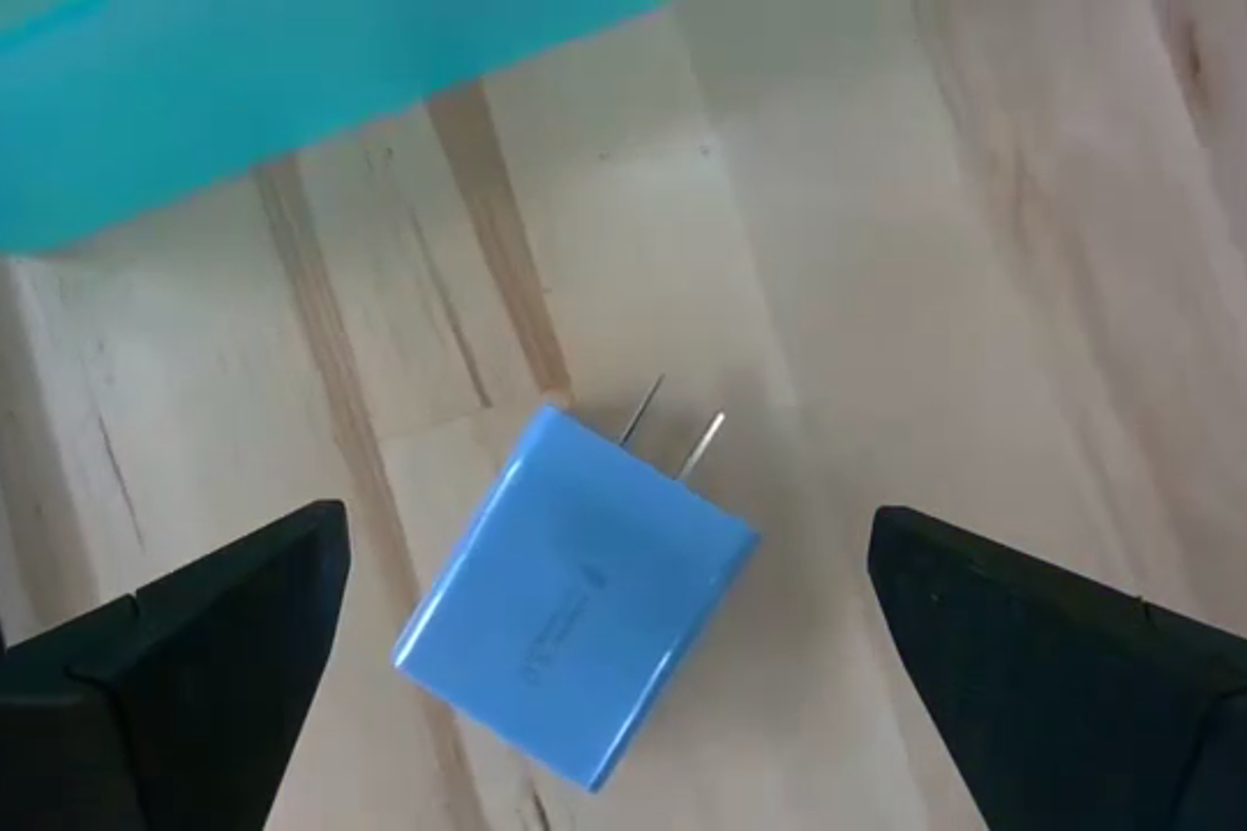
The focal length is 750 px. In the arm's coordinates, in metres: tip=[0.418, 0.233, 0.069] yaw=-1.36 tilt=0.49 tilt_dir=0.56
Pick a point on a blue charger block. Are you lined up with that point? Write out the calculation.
Blue charger block: pixel (578, 594)
Where the gripper would land: (626, 546)
Offset right in the image ≈ -0.008 m
Offset up in the image ≈ -0.009 m
Image right, in the arm's axes = (cos(yaw), sin(yaw)) = (cos(-1.36), sin(-1.36)) = (0.209, -0.978)
Image up, in the arm's axes = (-sin(yaw), cos(yaw)) = (0.978, 0.209)
Move = offset right * image right + offset up * image up = -0.008 * (0.209, -0.978) + (-0.009) * (0.978, 0.209) = (-0.010, 0.006) m
Target = tip + move = (0.418, 0.233) + (-0.010, 0.006) = (0.408, 0.239) m
Distance to move = sqrt((-0.010)^2 + 0.006^2) = 0.012 m
Lined up (within 0.02 m)? 0.012 < 0.02, so yes
